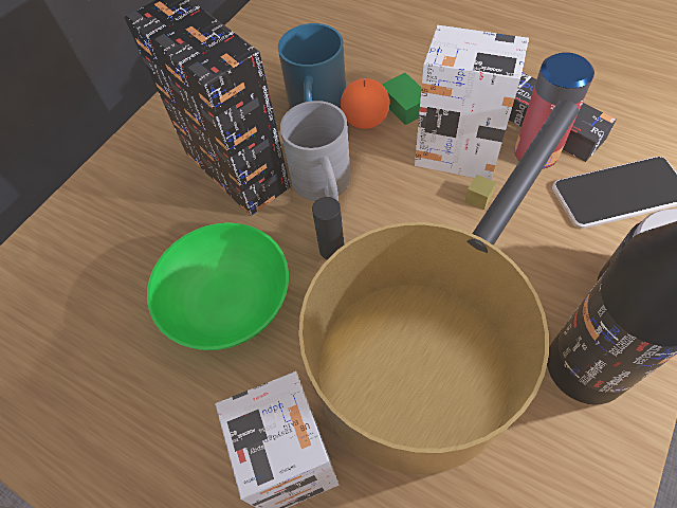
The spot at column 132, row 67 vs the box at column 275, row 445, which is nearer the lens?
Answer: The box at column 275, row 445.
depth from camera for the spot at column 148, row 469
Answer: 497 millimeters.
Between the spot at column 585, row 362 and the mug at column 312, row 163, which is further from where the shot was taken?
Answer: The mug at column 312, row 163.
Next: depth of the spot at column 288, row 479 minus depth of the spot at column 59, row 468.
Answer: -126 millimeters.
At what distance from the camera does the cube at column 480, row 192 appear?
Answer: 607 millimeters.
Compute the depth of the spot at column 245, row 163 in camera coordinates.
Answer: 572 millimeters.
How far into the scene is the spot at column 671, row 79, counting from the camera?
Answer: 712 millimeters.
